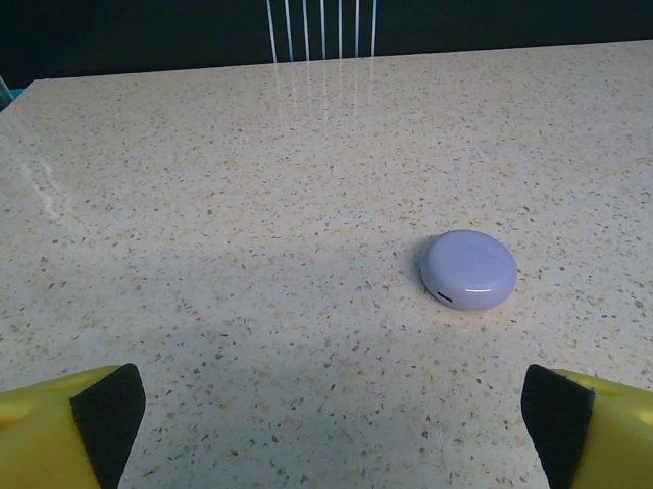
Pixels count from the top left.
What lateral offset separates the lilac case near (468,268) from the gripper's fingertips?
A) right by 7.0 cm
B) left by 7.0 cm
A)
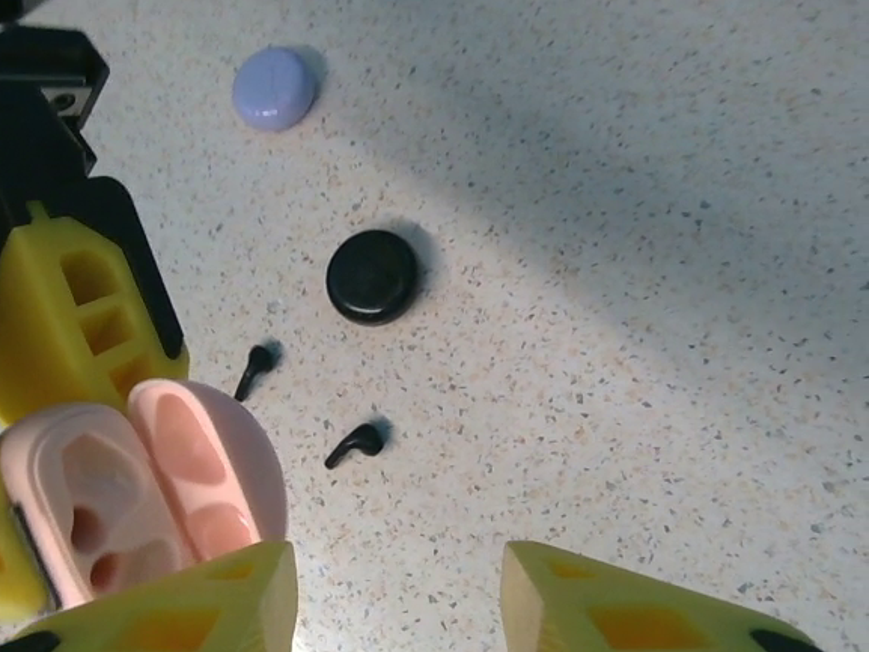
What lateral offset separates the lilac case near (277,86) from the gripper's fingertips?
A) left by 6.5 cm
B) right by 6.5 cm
A)
